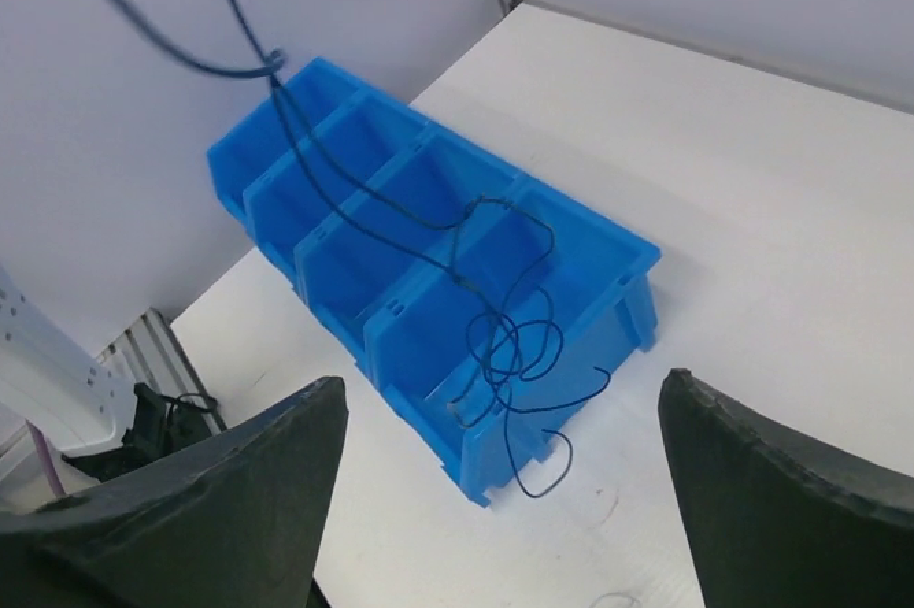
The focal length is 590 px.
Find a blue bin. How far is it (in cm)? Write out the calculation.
Position in the image: (424, 356)
Edge pixels: (337, 337), (527, 175)
Span in pixels = √((527 - 337)² + (337 - 175)²) = 250 px
True span ≈ 24.8 cm
Distance = focal length · true span / span in pixels = 590 · 24.8 / 250 = 58.5 cm
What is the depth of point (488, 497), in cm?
51.4
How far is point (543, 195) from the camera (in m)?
0.520
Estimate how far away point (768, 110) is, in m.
0.624
